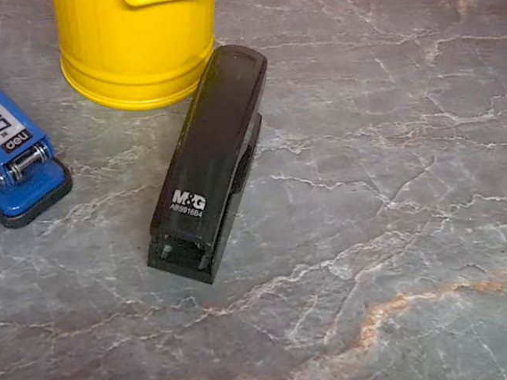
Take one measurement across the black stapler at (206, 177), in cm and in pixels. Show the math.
Actual size ≈ 10.4 cm
Edges: (175, 274), (248, 48)
Size in pixels = √((248 − 175)² + (274 − 48)²) = 237 px
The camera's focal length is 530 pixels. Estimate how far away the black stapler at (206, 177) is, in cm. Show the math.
Depth = focal length × actual size / size in pixels = 530 × 10.4 / 237 = 23.3 cm
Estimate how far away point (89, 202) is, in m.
0.247
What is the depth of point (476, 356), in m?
0.209
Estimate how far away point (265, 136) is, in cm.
28.5
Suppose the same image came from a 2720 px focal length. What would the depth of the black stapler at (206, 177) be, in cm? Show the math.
Depth = focal length × actual size / size in pixels = 2720 × 10.4 / 237 = 119.4 cm
